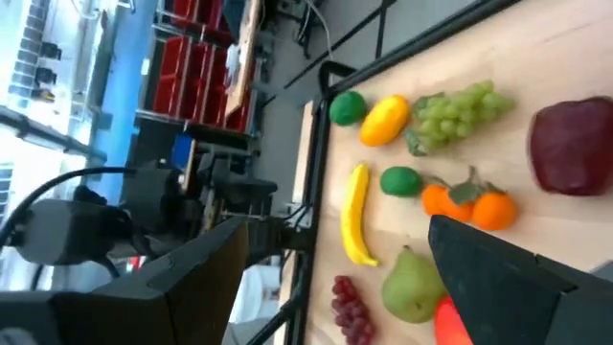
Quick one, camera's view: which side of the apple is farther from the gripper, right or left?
right

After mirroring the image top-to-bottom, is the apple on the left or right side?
right

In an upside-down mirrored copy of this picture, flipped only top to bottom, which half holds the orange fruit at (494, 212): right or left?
right

